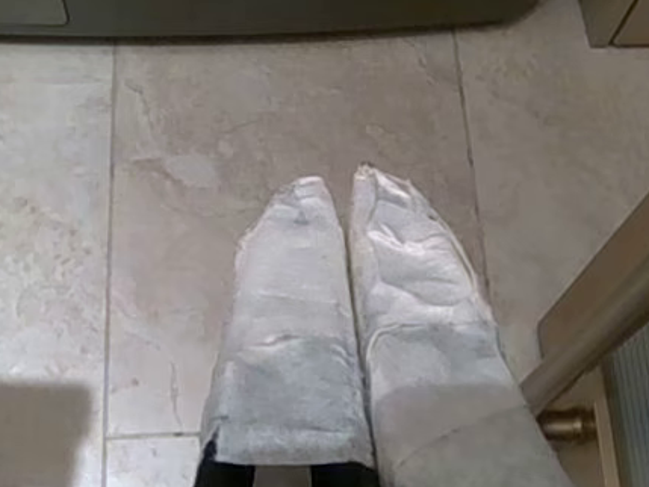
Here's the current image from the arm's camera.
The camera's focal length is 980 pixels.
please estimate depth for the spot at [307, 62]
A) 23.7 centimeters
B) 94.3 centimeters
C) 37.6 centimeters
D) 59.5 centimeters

B)

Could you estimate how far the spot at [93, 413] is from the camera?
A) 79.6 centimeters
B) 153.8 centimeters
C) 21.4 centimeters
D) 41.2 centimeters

A)

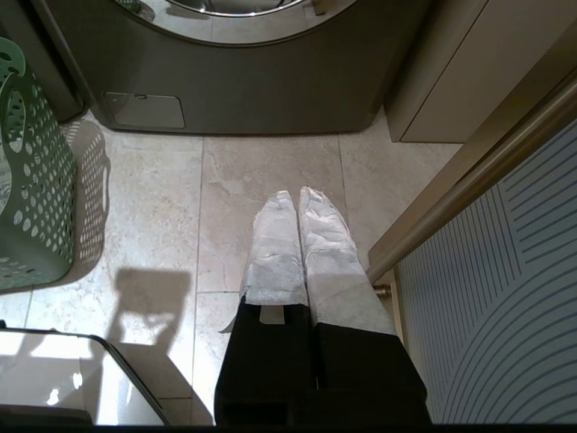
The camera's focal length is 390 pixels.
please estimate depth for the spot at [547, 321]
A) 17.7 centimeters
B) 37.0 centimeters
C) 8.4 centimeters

B)

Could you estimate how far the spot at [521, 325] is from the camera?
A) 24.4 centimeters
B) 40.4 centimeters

B)

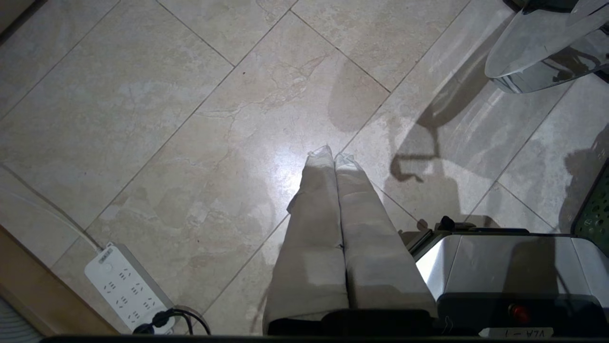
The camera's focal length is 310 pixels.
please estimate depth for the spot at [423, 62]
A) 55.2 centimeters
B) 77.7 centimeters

B)

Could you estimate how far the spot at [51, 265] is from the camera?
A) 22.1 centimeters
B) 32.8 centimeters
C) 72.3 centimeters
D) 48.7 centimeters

C)

